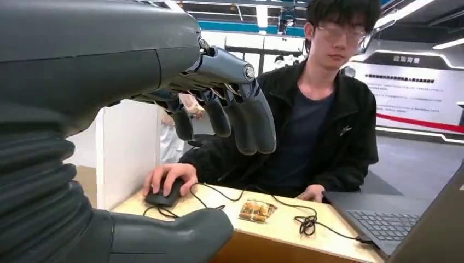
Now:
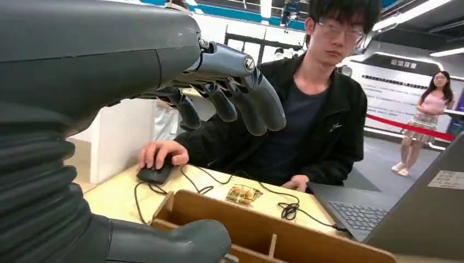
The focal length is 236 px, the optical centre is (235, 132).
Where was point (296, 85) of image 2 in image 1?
[300, 91]
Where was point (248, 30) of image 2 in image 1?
[247, 41]
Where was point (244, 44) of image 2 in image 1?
[244, 54]
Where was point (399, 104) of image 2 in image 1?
[406, 100]
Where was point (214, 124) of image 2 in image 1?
[220, 138]
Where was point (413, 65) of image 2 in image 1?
[416, 60]
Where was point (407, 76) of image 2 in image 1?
[411, 71]
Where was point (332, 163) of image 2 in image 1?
[347, 168]
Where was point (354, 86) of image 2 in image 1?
[360, 87]
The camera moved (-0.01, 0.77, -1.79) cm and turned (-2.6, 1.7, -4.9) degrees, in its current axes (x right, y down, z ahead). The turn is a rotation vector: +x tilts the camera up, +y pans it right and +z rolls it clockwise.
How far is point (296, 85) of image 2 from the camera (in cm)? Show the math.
Match in image 1: (300, 91)
Lens distortion: small
Without the rotation = (300, 91) rotated by (2.6, -1.7, 4.9) degrees = (297, 86)
Parallax in x = 297 - 296 = 1 px, too small to triangulate
Depth ≈ 73.9 cm
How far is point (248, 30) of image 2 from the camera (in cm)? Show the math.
Match in image 1: (247, 41)
Lens distortion: small
Without the rotation = (247, 41) rotated by (2.6, -1.7, 4.9) degrees = (248, 30)
Parallax in x = 248 - 248 = 0 px, too small to triangulate
Depth ≈ 541.0 cm
